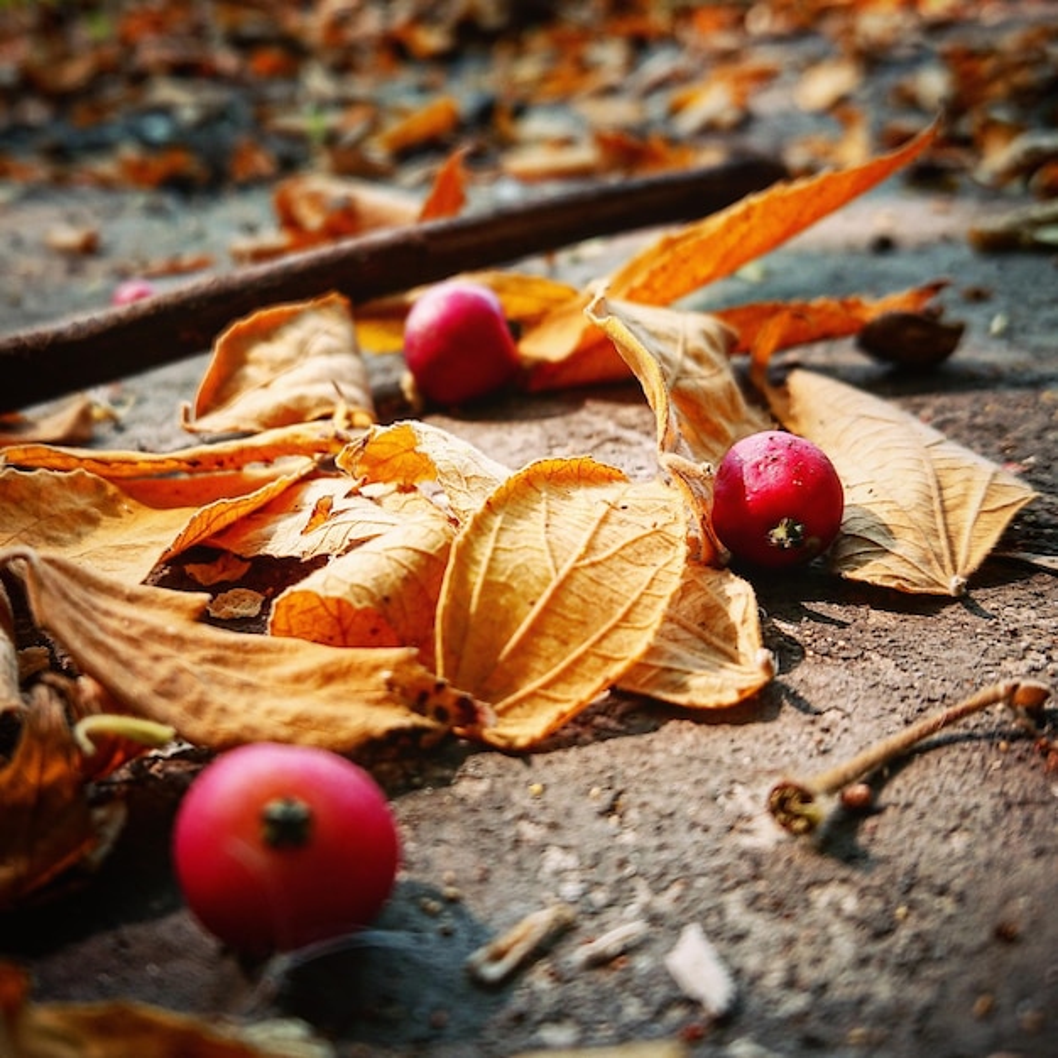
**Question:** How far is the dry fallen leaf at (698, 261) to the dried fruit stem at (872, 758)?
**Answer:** approximately 3.4 inches

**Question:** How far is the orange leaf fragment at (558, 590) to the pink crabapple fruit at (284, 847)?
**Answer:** approximately 1.4 inches

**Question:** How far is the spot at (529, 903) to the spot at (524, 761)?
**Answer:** approximately 0.6 inches

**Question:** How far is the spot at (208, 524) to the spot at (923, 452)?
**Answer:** approximately 2.6 inches

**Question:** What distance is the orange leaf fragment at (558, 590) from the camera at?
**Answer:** approximately 5.4 inches

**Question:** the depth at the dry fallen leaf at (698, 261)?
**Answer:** approximately 7.8 inches

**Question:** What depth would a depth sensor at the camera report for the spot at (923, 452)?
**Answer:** approximately 6.3 inches

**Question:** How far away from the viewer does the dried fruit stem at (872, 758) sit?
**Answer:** approximately 4.9 inches

